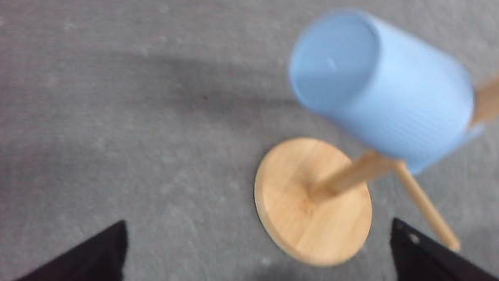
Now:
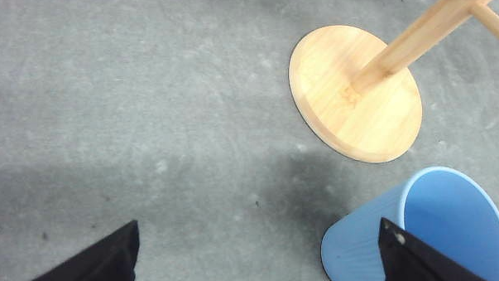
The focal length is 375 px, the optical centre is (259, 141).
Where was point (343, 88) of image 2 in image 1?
[301, 200]
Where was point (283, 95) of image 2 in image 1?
[249, 213]
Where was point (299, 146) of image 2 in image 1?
[263, 260]
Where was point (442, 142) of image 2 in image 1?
hidden
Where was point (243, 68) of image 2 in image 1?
[214, 193]
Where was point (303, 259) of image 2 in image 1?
out of view
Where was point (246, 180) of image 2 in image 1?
out of view
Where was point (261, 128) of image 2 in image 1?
[230, 248]
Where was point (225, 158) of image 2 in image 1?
out of view
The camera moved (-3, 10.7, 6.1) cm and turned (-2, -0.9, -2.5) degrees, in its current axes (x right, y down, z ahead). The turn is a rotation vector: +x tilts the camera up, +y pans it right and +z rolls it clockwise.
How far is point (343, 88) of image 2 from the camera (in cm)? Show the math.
Match in image 1: (301, 200)
Lens distortion: small
With the camera's turn undone = (301, 200) rotated by (2, 0.9, 2.5) degrees = (304, 189)
Parallax in y = 189 - 88 = 101 px
Pixels from centre = 189 - 141 = 48 px
Depth = (focal length * move down - pixels from centre * move ahead) / parallax = (375 * 10.7 - 48 * 6.1) / 101 = (4012.5 - 292.8) / 101 = 3719.7 / 101 = 36.8 cm
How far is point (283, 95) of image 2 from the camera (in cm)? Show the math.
Match in image 1: (249, 213)
Lens distortion: small
With the camera's turn undone = (249, 213) rotated by (2, 0.9, 2.5) degrees = (252, 199)
Parallax in y = 199 - 95 = 104 px
Pixels from centre = 199 - 141 = 58 px
Depth = (focal length * move down - pixels from centre * move ahead) / parallax = (375 * 10.7 - 58 * 6.1) / 104 = (4012.5 - 353.8) / 104 = 3658.7 / 104 = 35.2 cm
